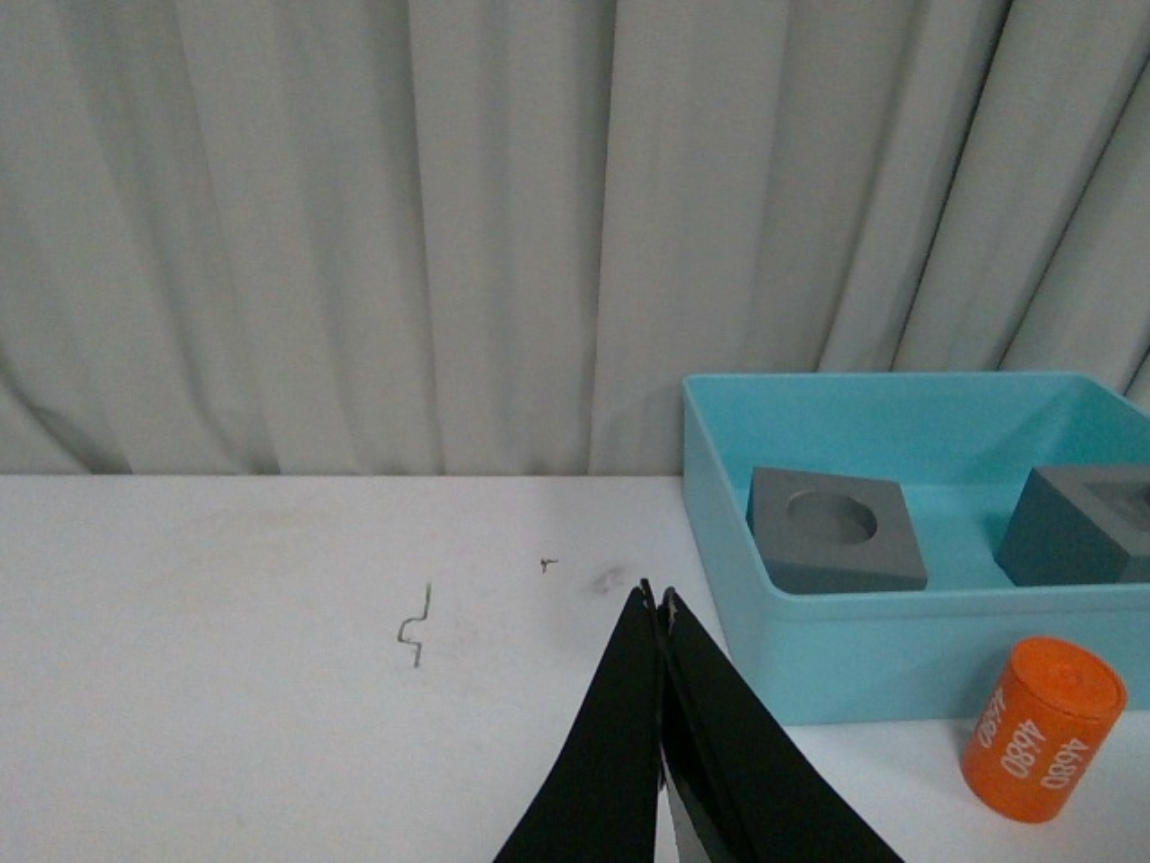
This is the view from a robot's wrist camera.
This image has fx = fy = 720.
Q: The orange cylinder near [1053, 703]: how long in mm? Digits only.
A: 90
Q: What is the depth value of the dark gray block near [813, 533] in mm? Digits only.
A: 415
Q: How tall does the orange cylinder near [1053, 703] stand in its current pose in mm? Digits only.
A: 82
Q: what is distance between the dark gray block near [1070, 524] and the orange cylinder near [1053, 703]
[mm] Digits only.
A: 168
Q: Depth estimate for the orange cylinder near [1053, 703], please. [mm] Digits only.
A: 309
